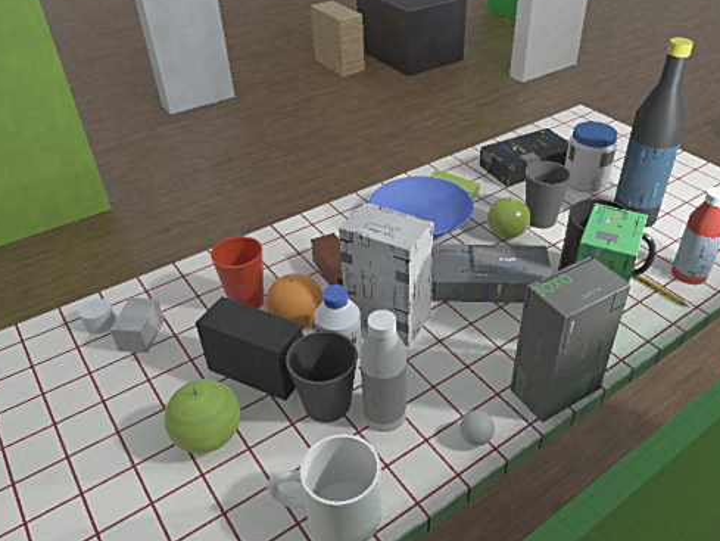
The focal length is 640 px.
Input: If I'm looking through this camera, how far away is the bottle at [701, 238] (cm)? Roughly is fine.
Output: 87 centimetres.
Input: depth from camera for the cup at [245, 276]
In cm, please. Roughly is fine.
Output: 87 centimetres.
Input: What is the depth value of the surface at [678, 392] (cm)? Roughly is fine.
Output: 153 centimetres.
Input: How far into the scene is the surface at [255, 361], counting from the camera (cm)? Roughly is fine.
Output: 77 centimetres.
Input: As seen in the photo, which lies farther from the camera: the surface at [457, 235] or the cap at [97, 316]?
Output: The surface at [457, 235].
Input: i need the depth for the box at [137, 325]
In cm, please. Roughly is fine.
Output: 85 centimetres.
